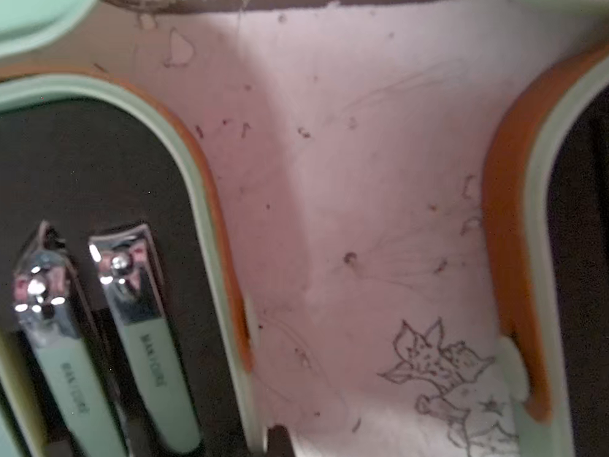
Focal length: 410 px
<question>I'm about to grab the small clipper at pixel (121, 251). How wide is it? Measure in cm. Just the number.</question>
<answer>1.0</answer>
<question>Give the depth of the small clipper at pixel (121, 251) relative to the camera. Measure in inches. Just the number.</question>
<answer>3.2</answer>
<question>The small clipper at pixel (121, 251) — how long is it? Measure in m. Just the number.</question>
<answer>0.048</answer>
